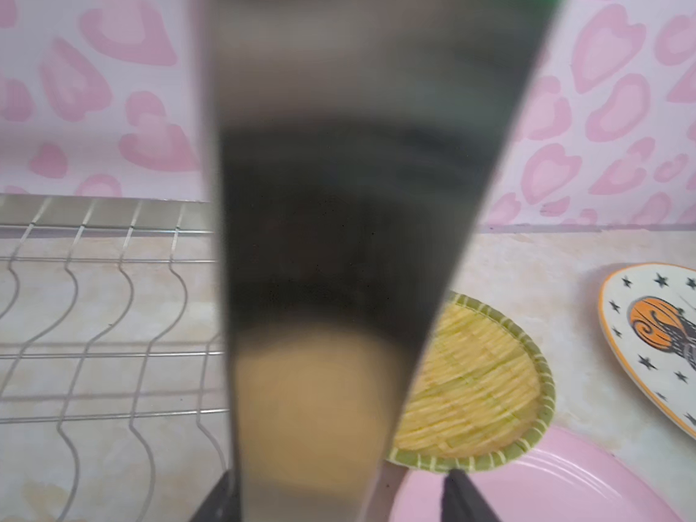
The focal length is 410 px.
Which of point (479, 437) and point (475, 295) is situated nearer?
point (479, 437)

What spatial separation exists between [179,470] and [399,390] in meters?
0.25

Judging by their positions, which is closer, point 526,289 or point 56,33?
point 56,33

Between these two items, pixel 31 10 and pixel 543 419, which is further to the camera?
pixel 31 10

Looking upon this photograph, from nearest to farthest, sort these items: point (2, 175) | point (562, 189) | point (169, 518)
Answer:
point (169, 518), point (2, 175), point (562, 189)

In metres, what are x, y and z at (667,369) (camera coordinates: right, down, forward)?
(0.276, 0.088, 0.357)

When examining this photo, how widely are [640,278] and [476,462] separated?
0.31m

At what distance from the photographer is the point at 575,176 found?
1.651 feet

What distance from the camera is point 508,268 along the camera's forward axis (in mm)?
445

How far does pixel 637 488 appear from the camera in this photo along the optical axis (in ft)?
0.88

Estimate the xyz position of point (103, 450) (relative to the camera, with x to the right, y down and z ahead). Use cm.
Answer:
(-15.6, 11.4, 26.2)

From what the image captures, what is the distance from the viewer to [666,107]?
463mm

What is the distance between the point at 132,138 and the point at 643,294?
1.717 ft

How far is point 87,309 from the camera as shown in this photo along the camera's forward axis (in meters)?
0.34

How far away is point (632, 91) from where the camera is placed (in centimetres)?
44.3

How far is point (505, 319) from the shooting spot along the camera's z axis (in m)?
0.35

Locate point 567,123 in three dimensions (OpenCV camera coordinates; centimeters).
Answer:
(24.2, -14.2, 45.5)

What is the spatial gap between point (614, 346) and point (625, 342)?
0.089 feet

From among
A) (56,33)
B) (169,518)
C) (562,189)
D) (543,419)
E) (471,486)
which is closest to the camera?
(471,486)

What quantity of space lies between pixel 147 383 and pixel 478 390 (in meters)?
0.24

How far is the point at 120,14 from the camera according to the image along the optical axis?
0.32 meters

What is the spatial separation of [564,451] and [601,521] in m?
0.04

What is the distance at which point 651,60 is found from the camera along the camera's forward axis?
0.42 meters
